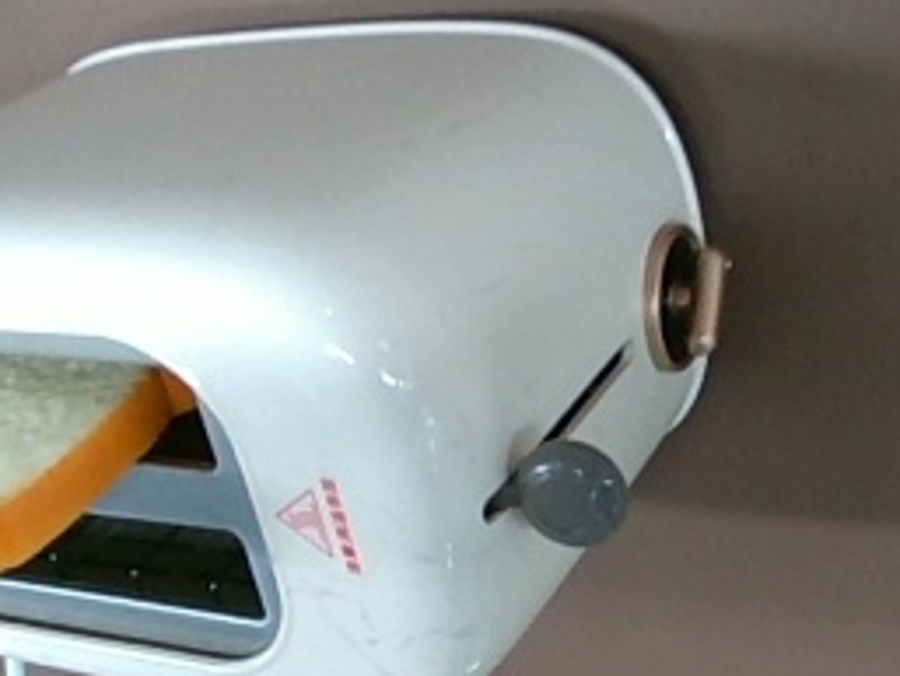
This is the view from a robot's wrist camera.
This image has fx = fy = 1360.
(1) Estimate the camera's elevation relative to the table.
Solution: 35.3 centimeters.
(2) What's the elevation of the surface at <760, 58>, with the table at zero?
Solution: 0.0 centimeters.
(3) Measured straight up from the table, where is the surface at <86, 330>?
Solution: 16.3 centimeters.
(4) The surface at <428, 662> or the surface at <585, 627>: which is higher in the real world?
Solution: The surface at <428, 662>.
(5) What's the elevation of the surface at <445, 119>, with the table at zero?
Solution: 8.1 centimeters.
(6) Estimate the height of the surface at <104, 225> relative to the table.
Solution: 14.9 centimeters.
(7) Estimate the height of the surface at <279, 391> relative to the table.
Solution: 16.4 centimeters.
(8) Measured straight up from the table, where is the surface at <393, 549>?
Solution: 16.4 centimeters.
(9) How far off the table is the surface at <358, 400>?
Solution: 16.2 centimeters.
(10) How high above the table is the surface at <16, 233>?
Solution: 15.3 centimeters.
